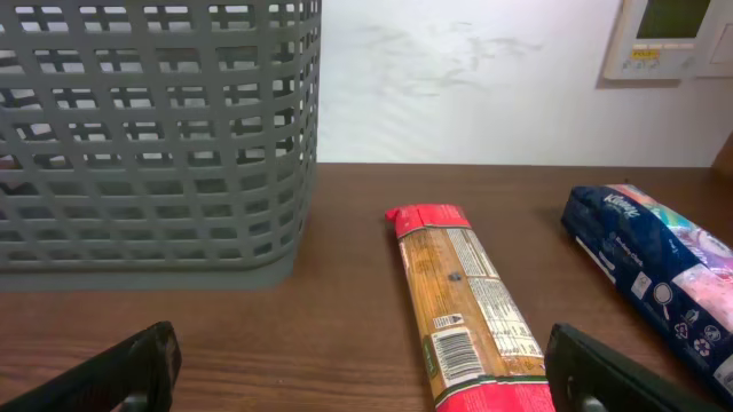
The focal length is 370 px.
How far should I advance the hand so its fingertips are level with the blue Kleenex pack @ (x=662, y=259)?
19.5 centimetres

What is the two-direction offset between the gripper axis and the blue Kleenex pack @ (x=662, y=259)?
25.3 centimetres right and 10.0 centimetres down

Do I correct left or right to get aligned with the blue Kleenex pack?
right

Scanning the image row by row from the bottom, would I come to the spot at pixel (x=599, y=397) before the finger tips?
yes

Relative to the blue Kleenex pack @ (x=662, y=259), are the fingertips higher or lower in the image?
lower

